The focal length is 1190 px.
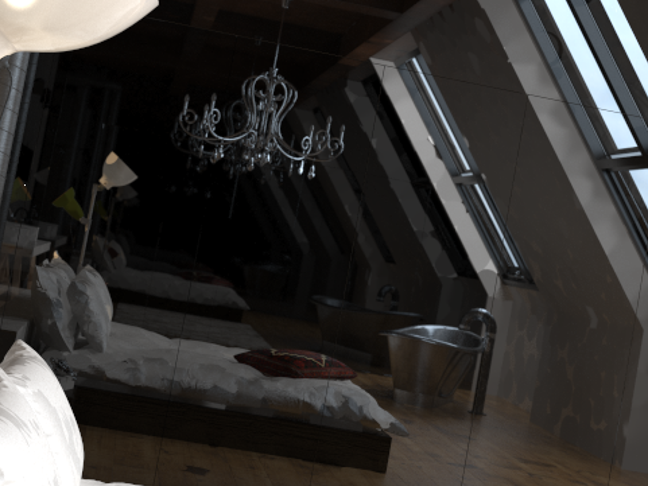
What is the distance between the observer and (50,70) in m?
4.98

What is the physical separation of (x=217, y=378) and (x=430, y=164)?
4.30ft

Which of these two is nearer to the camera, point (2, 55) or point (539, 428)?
point (2, 55)

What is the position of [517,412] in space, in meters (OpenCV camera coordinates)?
(0.85, 0.74, 5.34)

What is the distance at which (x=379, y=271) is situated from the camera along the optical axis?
5.23 meters

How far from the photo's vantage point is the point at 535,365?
5350 mm

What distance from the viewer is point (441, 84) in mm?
5252

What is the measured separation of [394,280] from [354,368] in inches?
16.3

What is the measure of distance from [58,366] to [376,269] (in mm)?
1416

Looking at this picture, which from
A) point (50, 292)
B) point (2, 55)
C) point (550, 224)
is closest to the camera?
point (2, 55)

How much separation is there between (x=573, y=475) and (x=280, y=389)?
1363 mm

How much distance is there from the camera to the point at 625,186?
5397mm

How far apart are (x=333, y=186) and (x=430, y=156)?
0.45m

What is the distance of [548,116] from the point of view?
5334mm

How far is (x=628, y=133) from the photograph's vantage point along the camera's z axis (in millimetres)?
5394

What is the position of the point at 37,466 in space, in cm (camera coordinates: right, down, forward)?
(-53, 41, 223)

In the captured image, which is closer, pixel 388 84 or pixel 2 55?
pixel 2 55

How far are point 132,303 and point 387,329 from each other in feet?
3.63

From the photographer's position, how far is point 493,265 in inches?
209

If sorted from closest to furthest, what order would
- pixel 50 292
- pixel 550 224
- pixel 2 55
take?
pixel 2 55 < pixel 50 292 < pixel 550 224

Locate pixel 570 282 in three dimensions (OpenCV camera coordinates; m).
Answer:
(1.09, 0.17, 5.37)

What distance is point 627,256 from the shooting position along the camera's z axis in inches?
213

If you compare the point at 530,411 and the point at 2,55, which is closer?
the point at 2,55
